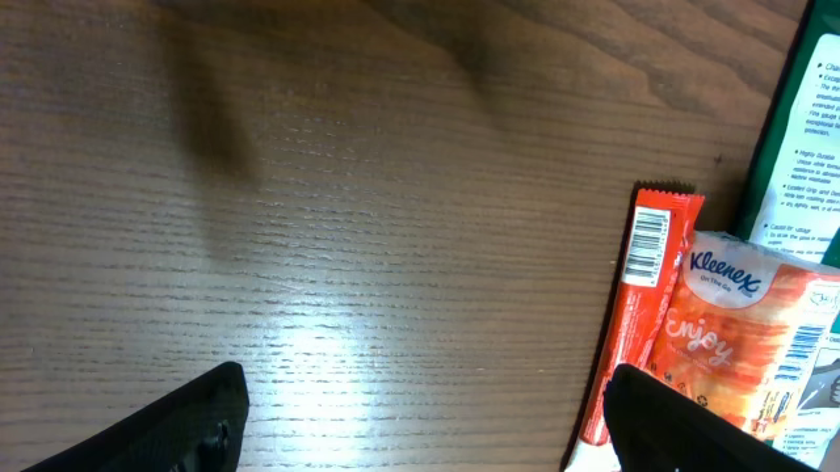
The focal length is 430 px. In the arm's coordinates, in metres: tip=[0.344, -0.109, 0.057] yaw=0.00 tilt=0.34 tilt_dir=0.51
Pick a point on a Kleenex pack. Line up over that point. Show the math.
Kleenex pack: at (735, 327)
Going straight down, the gripper lands at: (367, 277)
Offset right in the image ≈ 0.135 m
Offset up in the image ≈ -0.019 m
Image right, in the arm's axes = (cos(yaw), sin(yaw)) = (cos(0.00), sin(0.00)) = (1.000, 0.000)
Image up, in the arm's axes = (-sin(yaw), cos(yaw)) = (0.000, 1.000)
Move = offset right · image right + offset up · image up = 0.135 · (1.000, 0.000) + (-0.019) · (0.000, 1.000) = (0.135, -0.019) m
New position = tip + move = (0.344, -0.109) + (0.135, -0.019) = (0.479, -0.128) m
Length of the move = √(0.135² + (-0.019)²) = 0.136 m
Lined up already (within 0.02 m)? 0.136 ≥ 0.02, so no
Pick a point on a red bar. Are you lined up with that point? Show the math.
Red bar: at (645, 327)
Going straight down, the gripper lands at: (367, 277)
Offset right in the image ≈ 0.118 m
Offset up in the image ≈ -0.030 m
Image right, in the arm's axes = (cos(yaw), sin(yaw)) = (cos(0.00), sin(0.00)) = (1.000, 0.000)
Image up, in the arm's axes = (-sin(yaw), cos(yaw)) = (0.000, 1.000)
Move = offset right · image right + offset up · image up = 0.118 · (1.000, 0.000) + (-0.030) · (0.000, 1.000) = (0.118, -0.030) m
New position = tip + move = (0.344, -0.109) + (0.118, -0.030) = (0.462, -0.139) m
Length of the move = √(0.118² + (-0.030)²) = 0.122 m
Lined up (within 0.02 m)? 0.122 ≥ 0.02, so no
